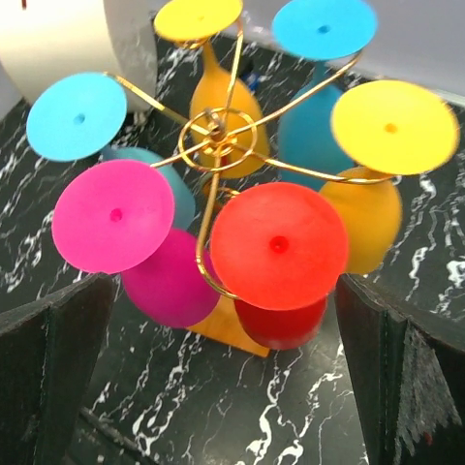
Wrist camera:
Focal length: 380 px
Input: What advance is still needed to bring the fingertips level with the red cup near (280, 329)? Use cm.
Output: 4.8 cm.
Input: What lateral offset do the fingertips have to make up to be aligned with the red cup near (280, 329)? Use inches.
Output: 1.5 in right.
